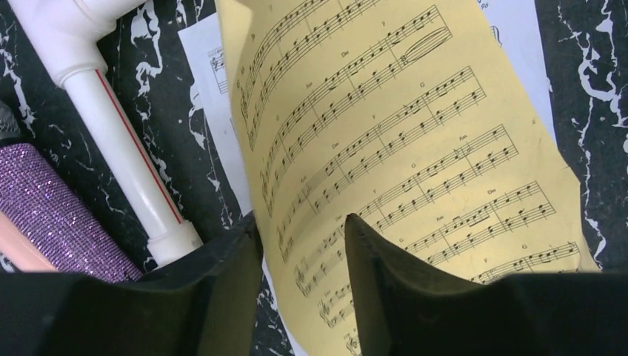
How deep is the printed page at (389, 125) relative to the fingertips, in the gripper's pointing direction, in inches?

3.0

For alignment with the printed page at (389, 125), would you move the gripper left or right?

right

